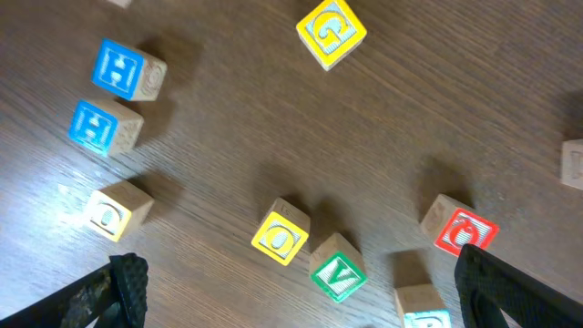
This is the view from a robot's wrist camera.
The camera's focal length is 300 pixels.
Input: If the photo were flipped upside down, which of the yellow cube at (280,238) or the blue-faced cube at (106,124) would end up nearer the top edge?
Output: the yellow cube
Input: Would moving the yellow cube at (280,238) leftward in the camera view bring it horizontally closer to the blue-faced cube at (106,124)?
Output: yes
